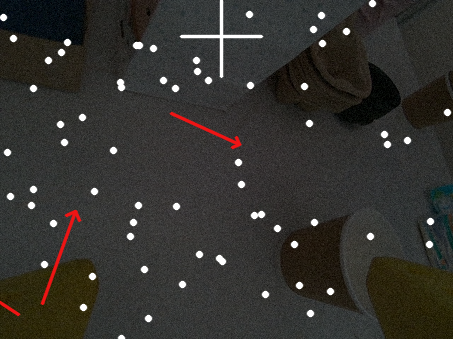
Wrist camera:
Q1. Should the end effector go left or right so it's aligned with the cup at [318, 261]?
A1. right

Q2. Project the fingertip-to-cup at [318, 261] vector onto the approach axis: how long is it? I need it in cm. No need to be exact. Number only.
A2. 10

